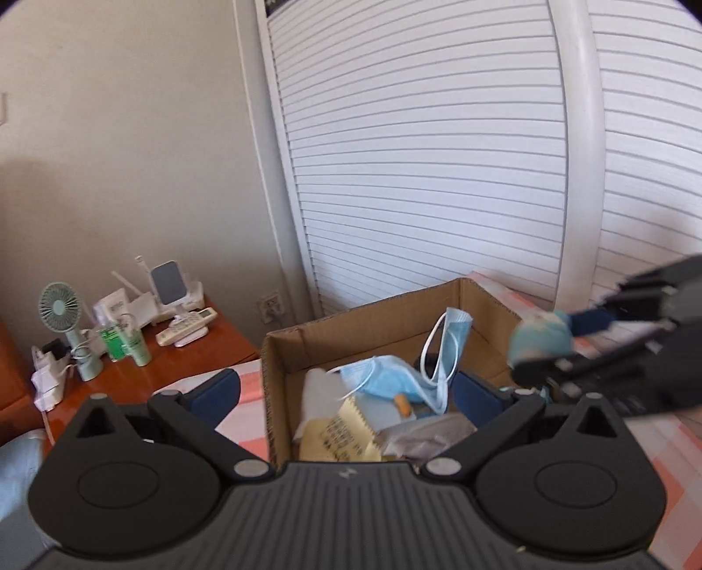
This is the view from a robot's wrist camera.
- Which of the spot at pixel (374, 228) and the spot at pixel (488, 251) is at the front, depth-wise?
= spot at pixel (488, 251)
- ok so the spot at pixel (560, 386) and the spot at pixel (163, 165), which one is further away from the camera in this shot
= spot at pixel (163, 165)
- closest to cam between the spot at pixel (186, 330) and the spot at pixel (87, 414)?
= spot at pixel (87, 414)
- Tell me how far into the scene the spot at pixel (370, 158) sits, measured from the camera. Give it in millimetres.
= 627
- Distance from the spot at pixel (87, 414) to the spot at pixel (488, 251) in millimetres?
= 549
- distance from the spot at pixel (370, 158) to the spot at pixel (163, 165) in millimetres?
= 523
